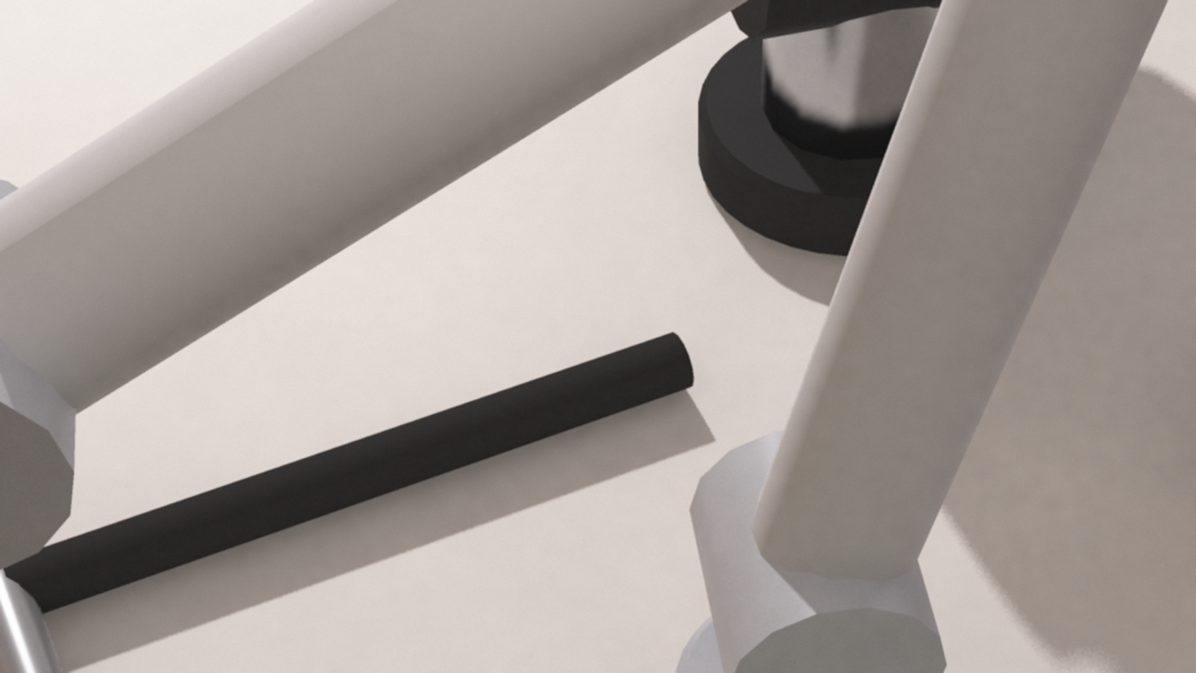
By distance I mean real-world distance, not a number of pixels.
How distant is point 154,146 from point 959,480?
479mm

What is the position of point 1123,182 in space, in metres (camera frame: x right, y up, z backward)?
(0.241, 0.071, -1.113)

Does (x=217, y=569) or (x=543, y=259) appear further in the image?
(x=543, y=259)

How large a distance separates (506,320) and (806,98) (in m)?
0.163

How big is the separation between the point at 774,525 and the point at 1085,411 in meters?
0.264

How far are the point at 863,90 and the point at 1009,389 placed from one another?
0.471ft

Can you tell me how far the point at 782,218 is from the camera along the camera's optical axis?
1073 mm

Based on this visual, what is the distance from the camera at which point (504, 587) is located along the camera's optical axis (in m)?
0.956

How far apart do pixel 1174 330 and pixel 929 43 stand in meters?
0.402

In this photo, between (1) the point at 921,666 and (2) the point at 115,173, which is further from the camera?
(1) the point at 921,666

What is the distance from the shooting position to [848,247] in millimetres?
1074

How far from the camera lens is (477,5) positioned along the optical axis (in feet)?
1.906

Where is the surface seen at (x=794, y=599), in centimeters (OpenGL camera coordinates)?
(6.4, -8.5, -78.9)

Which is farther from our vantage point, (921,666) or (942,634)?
(942,634)

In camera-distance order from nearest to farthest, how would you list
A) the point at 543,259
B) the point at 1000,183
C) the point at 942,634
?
1. the point at 1000,183
2. the point at 942,634
3. the point at 543,259

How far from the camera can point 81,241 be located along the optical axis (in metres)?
0.599

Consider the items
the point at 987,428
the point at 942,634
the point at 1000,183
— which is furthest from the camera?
the point at 987,428

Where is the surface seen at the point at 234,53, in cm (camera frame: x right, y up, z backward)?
(-9.2, 7.1, -61.1)

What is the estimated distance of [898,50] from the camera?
3.398 feet

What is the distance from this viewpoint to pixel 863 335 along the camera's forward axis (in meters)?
0.730

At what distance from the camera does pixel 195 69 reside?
1.188 m

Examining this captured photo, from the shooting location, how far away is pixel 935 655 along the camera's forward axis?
2.646 feet

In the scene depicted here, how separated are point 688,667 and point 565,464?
0.143m
